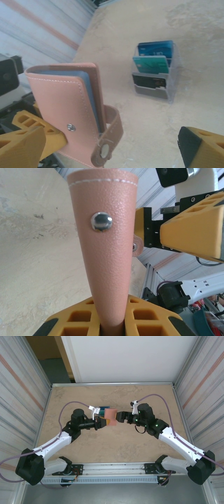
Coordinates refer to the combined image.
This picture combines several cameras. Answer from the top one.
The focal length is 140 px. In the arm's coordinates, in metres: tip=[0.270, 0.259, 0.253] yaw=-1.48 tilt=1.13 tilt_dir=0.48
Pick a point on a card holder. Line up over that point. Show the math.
Card holder: at (66, 105)
Where the gripper would land: (193, 151)
Gap right in the picture ~ -0.036 m
Gap up in the picture ~ 0.024 m
Picture right, in the arm's axes = (cos(yaw), sin(yaw)) = (cos(-1.48), sin(-1.48)) = (0.091, -0.996)
Picture up, in the arm's axes = (-sin(yaw), cos(yaw)) = (0.996, 0.091)
Move = gap right * picture right + gap up * picture up = -0.036 * (0.091, -0.996) + 0.024 * (0.996, 0.091) = (0.021, 0.038) m
New position = tip + move = (0.270, 0.259) + (0.021, 0.038) = (0.291, 0.297) m
Length of the move = sqrt(0.021**2 + 0.038**2) = 0.043 m
Lined up before the move (within 0.02 m)? 0.043 >= 0.02, so no
